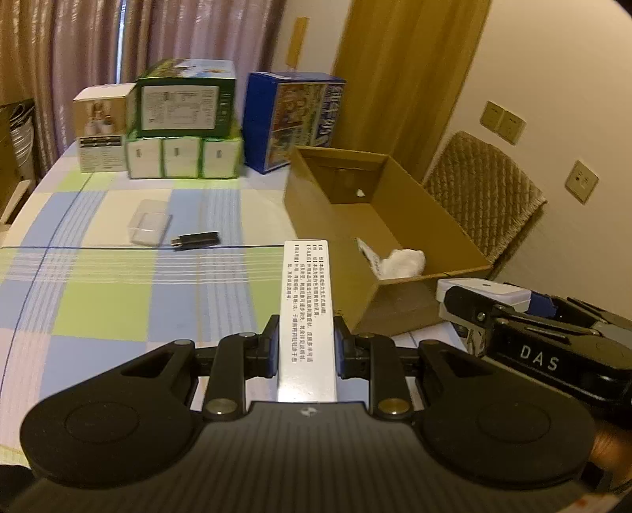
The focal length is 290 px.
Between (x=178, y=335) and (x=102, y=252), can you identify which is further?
(x=102, y=252)

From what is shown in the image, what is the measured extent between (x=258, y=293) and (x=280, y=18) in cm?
143.9

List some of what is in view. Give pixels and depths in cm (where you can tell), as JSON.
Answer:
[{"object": "open cardboard box", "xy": [328, 221], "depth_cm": 39.4}, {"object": "long white carton", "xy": [308, 300], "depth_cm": 14.4}, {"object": "blue box", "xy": [294, 118], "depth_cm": 63.4}, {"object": "clear plastic case", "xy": [150, 222]}, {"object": "woven chair", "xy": [486, 197], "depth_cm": 77.5}, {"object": "black USB stick", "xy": [195, 241], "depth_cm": 45.3}]

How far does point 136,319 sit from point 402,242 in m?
0.492

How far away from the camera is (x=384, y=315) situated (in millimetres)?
346

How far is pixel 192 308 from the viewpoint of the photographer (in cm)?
37.2

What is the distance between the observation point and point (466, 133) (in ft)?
2.756

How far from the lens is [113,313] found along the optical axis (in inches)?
12.94

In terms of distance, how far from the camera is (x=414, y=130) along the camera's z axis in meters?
0.945

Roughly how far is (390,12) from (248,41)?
905 mm

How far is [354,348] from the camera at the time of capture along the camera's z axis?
10.5cm

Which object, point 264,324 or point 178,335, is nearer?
point 178,335

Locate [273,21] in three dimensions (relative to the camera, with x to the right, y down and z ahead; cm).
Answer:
(-17.6, -116.5, 115.5)

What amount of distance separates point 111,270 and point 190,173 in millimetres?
292

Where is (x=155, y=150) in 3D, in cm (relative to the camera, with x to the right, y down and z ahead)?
(-31.5, -20.7, 52.5)

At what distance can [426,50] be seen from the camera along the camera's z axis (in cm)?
72.7

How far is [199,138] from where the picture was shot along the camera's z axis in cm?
54.0

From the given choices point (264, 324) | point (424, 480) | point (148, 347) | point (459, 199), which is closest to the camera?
point (424, 480)
